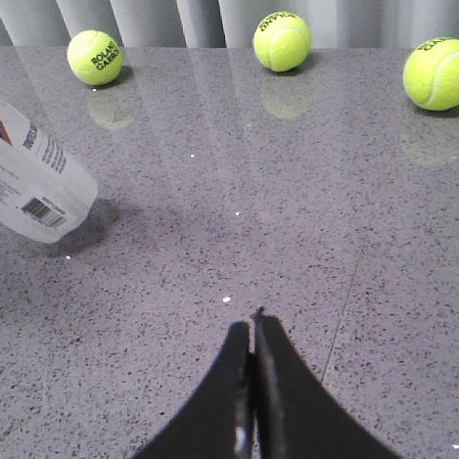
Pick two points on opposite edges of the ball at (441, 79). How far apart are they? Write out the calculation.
Actual span: about 6.2 cm
Edges: (441, 37), (441, 110)
Span in pixels = 110 - 37 = 73 px
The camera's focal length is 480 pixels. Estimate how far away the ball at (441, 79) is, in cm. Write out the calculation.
Depth = focal length * actual span / span in pixels = 480 * 6.2 / 73 = 40.8 cm
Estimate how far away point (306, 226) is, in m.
0.37
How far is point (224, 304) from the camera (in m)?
0.32
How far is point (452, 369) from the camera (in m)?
0.26
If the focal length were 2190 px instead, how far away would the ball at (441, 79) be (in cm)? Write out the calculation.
Depth = focal length * actual span / span in pixels = 2190 * 6.2 / 73 = 186.0 cm
